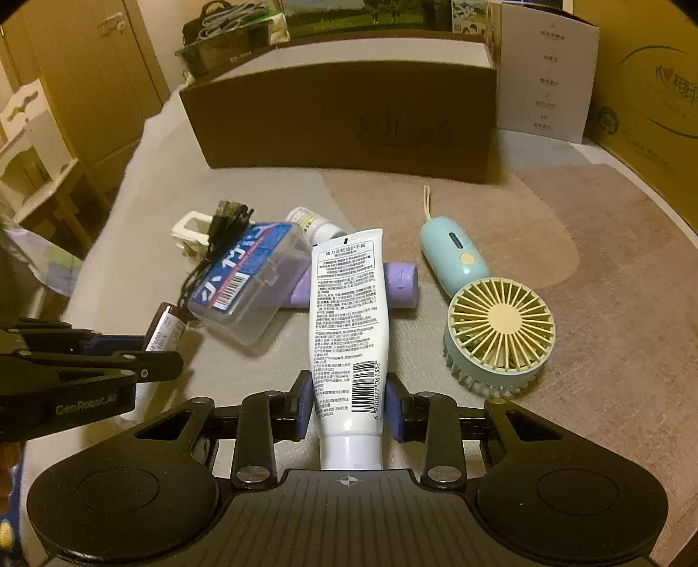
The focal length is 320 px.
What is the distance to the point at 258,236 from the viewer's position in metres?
0.217

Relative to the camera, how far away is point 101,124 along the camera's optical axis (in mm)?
1247

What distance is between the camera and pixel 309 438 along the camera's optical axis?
16.9cm

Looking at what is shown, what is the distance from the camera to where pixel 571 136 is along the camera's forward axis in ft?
1.070

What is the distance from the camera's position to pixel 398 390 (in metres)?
0.112

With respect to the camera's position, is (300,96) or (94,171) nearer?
(300,96)

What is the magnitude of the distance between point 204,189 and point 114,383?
30.1 centimetres

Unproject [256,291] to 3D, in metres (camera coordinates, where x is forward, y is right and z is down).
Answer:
(0.193, -0.057, -0.006)

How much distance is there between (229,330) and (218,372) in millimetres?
36

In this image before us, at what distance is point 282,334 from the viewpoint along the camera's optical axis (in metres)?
0.213

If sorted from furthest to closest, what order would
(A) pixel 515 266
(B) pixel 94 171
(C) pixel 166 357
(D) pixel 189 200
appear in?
1. (B) pixel 94 171
2. (D) pixel 189 200
3. (A) pixel 515 266
4. (C) pixel 166 357

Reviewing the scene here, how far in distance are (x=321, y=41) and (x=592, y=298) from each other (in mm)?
512

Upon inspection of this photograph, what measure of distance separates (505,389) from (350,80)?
26.7cm

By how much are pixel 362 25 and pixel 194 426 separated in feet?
2.258

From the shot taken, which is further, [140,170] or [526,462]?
[140,170]

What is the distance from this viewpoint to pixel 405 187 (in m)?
0.293

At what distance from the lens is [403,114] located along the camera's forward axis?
253 mm

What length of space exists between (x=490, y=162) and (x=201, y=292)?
31.0 cm

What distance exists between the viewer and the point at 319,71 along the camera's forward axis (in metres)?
0.237

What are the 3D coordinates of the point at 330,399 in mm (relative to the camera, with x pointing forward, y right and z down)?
(130, -8, 40)

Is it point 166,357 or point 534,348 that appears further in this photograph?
point 166,357

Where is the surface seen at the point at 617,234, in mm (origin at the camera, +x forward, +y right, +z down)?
(226, 254, -63)

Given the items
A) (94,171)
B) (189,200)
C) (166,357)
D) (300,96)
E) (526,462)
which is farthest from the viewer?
(94,171)
